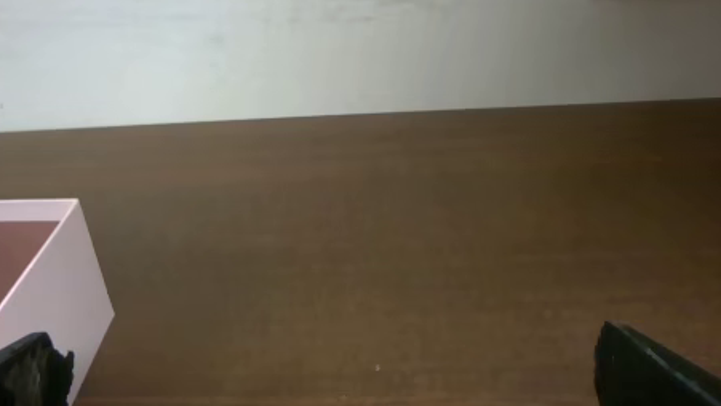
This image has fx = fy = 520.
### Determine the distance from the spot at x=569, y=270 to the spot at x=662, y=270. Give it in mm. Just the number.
66

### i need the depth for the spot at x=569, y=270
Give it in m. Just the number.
0.394

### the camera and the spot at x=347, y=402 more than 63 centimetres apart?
no

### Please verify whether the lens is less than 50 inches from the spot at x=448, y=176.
yes

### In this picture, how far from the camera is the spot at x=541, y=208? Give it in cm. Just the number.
46.4

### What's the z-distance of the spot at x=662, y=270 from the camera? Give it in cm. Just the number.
39.8

